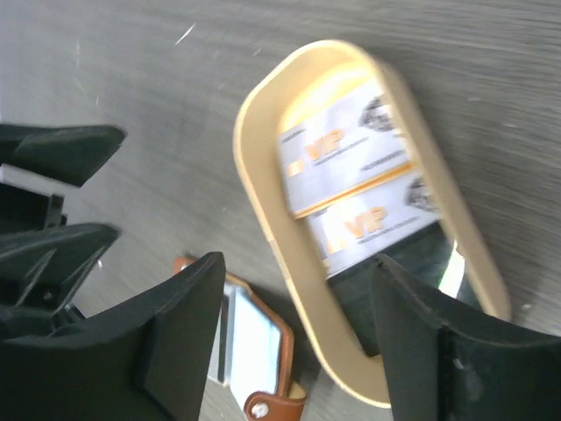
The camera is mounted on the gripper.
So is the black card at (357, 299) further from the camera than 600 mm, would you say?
No.

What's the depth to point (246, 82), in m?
0.279 m.

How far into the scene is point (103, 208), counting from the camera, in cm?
43.8 cm.

